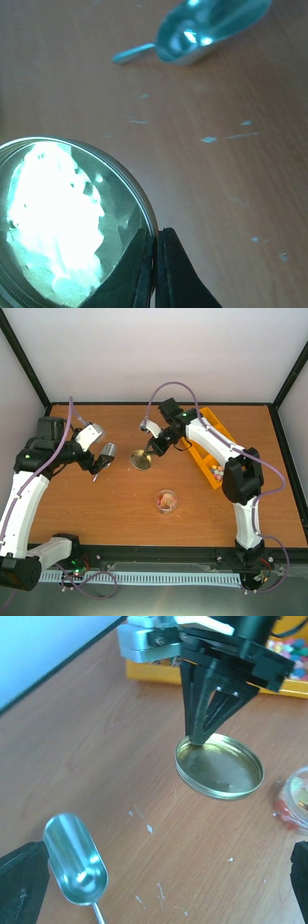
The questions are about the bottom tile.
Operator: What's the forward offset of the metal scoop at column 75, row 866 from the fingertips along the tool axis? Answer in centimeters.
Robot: 17.4 cm in the pointing direction.
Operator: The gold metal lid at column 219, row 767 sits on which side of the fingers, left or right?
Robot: Right, I think.
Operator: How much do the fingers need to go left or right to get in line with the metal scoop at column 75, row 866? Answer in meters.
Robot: Should be 0.118 m left.
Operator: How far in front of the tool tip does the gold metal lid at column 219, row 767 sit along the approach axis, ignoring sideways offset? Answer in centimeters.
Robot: 15.3 cm ahead.
